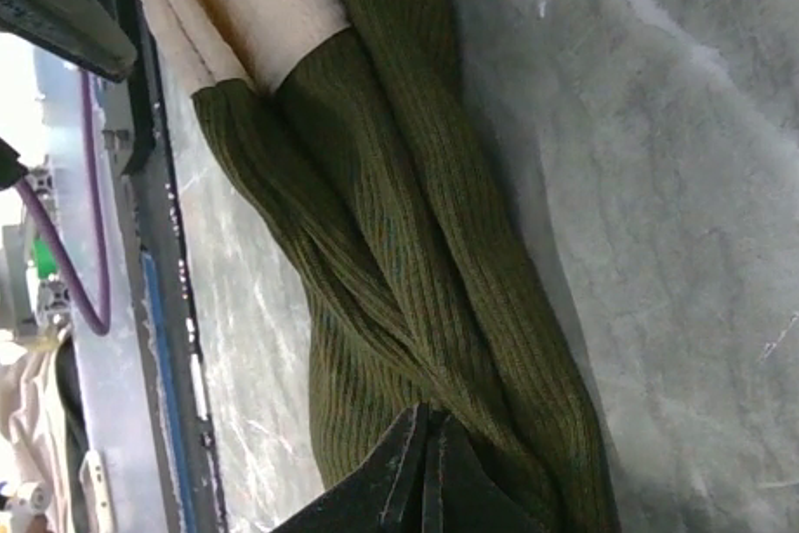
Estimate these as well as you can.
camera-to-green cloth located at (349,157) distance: 13.7 cm
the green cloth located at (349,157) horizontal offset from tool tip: Left by 1.4 cm
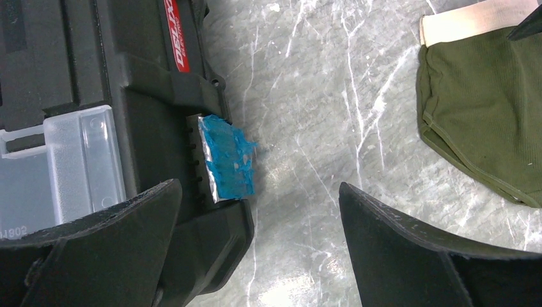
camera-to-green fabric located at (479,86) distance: 32.3 cm
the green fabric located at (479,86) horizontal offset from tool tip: Right by 25.1 cm
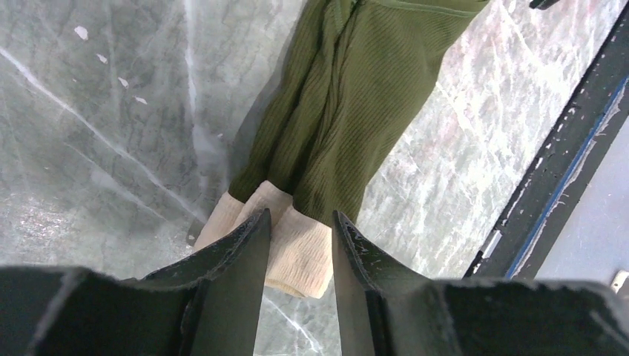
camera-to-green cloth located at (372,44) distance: 16.2 cm
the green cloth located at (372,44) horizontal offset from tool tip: Right by 3.5 cm
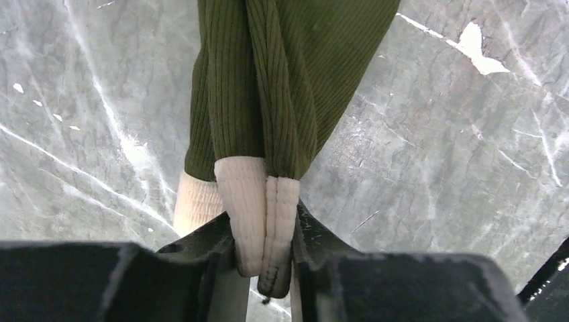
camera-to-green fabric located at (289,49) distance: 11.4 cm
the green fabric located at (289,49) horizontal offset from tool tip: Right by 0.8 cm
